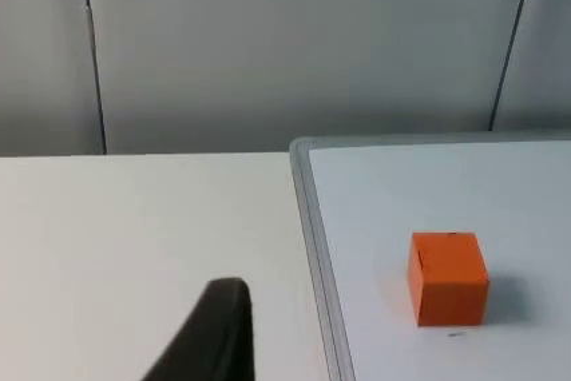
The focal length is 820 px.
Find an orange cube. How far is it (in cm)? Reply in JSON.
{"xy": [447, 272], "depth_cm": 59.6}
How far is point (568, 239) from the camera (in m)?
0.705
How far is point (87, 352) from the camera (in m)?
0.595
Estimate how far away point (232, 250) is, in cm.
68.3
